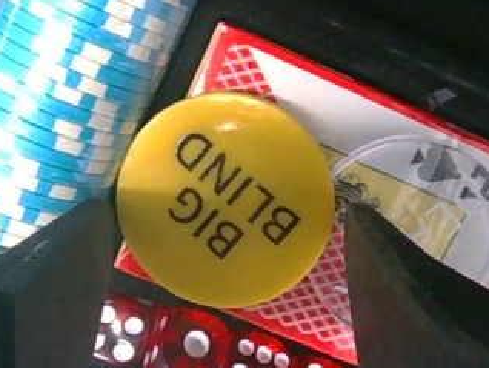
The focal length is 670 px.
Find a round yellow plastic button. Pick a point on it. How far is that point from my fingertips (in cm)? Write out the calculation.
Where the fingertips would meet: at (223, 215), depth ≈ 14.9 cm
Round yellow plastic button: at (226, 200), depth ≈ 15.2 cm
Forward = object depth - fingertip depth = 15.2 - 14.9 = 0.3 cm
Right of the fingertips ≈ 0.1 cm
Down from the fingertips ≈ -0.3 cm
Total distance = √(forward² + right² + down²) = √(0.3² + 0.1² + (-0.3)²) = 0.4 cm
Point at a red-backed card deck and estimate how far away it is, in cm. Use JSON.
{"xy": [269, 73], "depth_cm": 15.6}
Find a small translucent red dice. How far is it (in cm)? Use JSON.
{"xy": [239, 356], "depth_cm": 16.9}
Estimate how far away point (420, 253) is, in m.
0.108
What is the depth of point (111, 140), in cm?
14.6
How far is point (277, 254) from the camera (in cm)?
15.3
